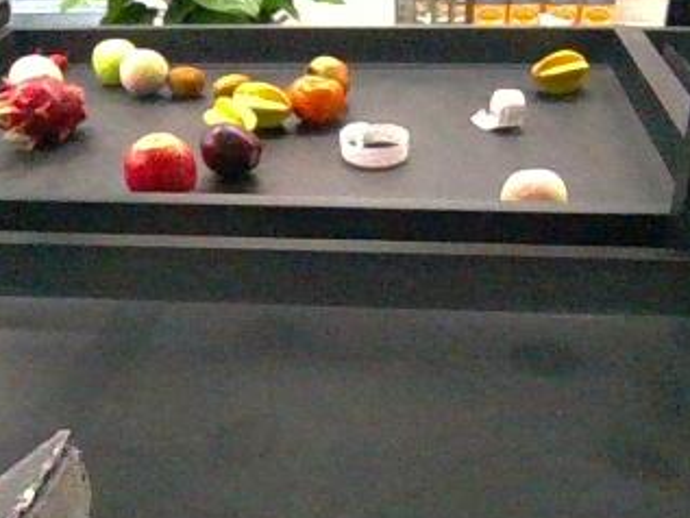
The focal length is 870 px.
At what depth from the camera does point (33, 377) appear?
82.5cm

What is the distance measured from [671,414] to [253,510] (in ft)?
1.23

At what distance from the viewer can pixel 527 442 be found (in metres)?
0.74

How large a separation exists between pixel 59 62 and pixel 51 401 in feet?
3.18

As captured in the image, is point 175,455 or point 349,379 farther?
point 349,379

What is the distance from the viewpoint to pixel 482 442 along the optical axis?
741 millimetres

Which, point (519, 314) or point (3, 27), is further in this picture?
point (3, 27)

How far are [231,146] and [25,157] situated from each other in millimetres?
323

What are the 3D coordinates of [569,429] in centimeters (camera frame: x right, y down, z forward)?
(19.5, 14.9, 75.2)

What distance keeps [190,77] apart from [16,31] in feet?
1.33

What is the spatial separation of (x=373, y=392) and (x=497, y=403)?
0.11 meters

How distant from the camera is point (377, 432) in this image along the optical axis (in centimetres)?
75.3

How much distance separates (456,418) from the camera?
2.521 ft

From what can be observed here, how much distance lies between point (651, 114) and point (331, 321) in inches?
26.29

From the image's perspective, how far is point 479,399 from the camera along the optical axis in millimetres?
788

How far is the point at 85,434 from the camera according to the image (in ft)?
2.48

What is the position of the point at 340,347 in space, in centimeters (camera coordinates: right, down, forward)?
(-0.4, 8.7, 85.8)

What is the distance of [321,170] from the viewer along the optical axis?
1.20m

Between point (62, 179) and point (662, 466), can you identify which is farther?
point (62, 179)

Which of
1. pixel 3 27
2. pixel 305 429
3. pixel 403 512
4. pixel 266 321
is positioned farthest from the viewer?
pixel 3 27

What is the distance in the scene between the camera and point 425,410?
2.551 ft

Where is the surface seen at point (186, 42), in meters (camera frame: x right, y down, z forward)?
(-0.295, -0.402, 1.611)

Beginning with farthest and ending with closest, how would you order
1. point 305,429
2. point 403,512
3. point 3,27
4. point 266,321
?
1. point 3,27
2. point 266,321
3. point 305,429
4. point 403,512
